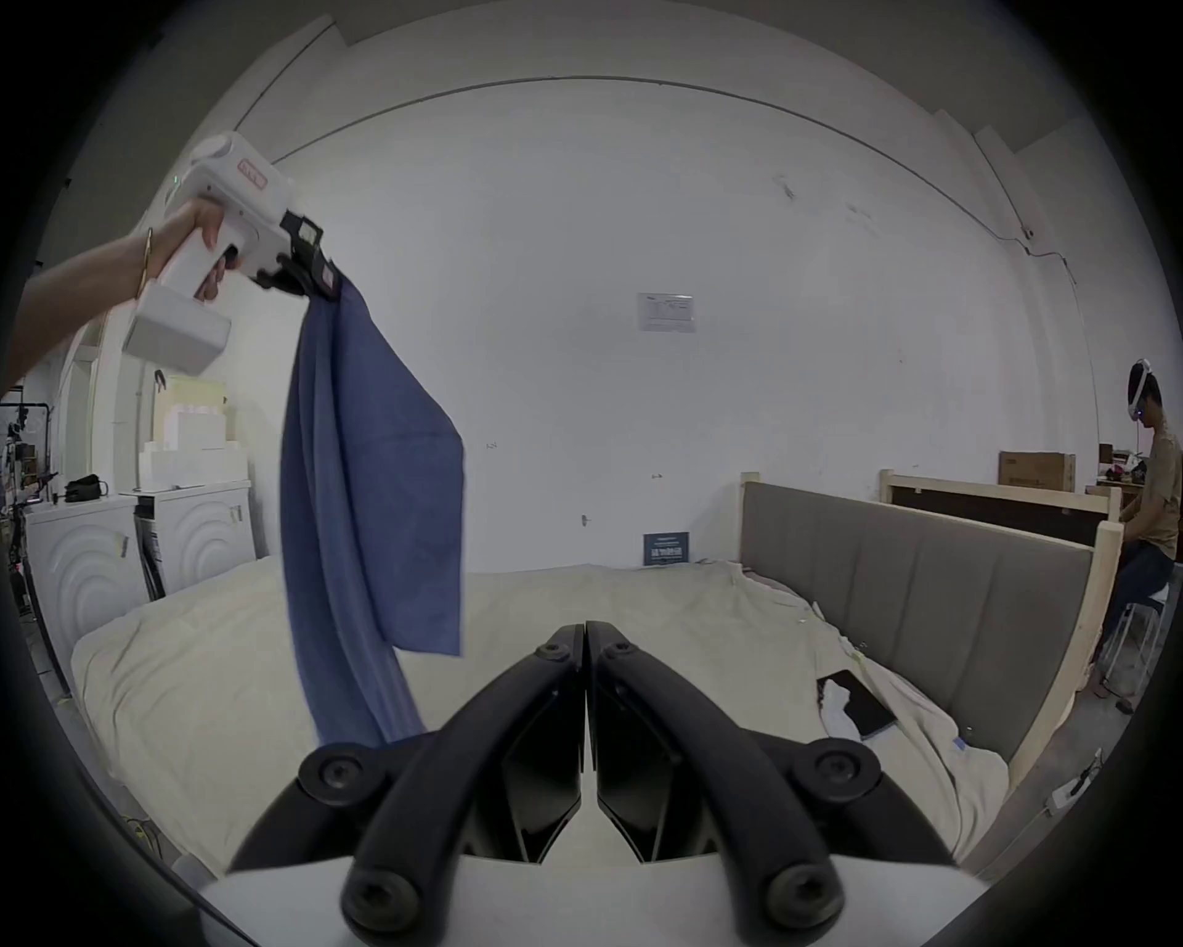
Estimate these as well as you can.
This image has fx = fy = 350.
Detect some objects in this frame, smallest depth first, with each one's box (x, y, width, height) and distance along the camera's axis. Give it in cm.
- white paper sign: [638, 293, 57, 39]; 123.2 cm
- dark blue sign: [643, 532, 46, 34]; 128.0 cm

